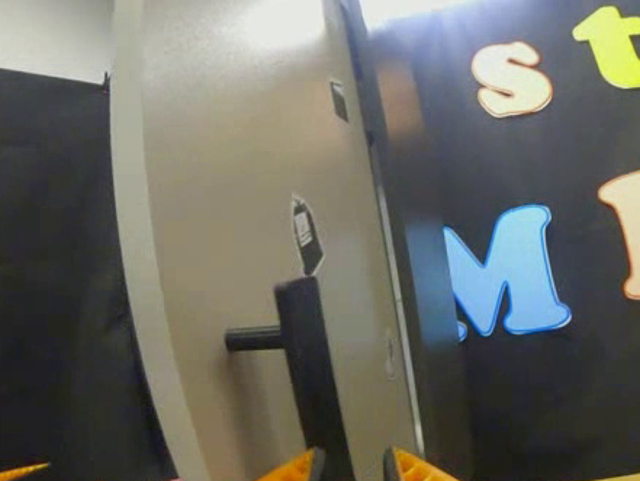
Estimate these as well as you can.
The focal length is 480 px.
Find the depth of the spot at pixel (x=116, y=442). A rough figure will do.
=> 47 inches
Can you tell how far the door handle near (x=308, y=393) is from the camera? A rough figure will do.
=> 5 inches
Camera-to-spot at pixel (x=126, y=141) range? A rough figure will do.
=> 5 inches
